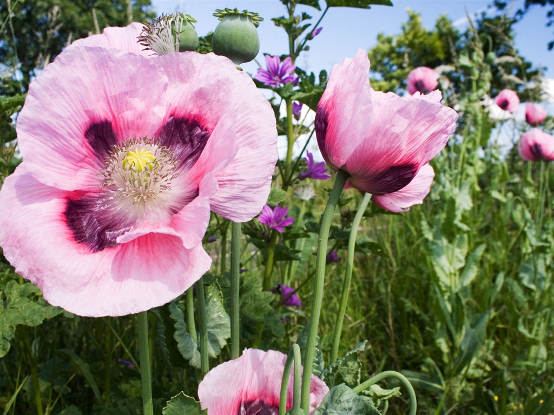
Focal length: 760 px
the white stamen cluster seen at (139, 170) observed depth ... 12.5 inches
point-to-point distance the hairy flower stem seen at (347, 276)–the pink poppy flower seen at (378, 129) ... 4.4 inches
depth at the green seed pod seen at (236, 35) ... 13.2 inches
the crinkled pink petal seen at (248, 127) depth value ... 12.0 inches
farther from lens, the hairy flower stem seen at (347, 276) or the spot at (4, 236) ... the hairy flower stem seen at (347, 276)
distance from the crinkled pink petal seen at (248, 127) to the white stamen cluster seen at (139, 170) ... 2.0 inches
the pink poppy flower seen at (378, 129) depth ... 12.5 inches
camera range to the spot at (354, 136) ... 12.4 inches
